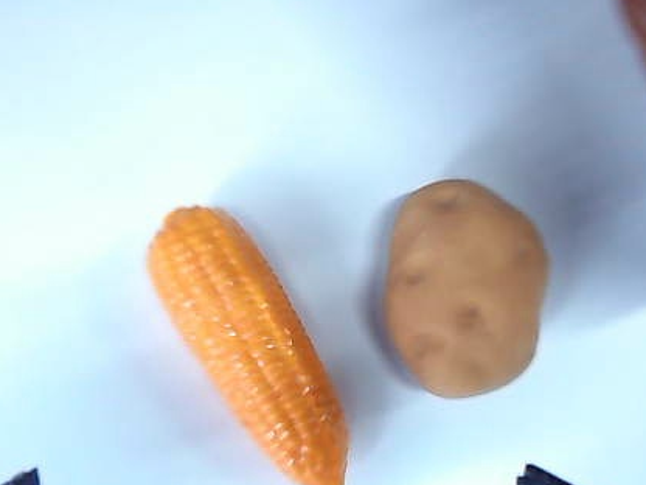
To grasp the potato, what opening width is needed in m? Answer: approximately 0.060 meters
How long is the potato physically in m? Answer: approximately 0.088 meters
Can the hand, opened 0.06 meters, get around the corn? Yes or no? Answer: yes
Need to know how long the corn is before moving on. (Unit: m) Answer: approximately 0.132 meters
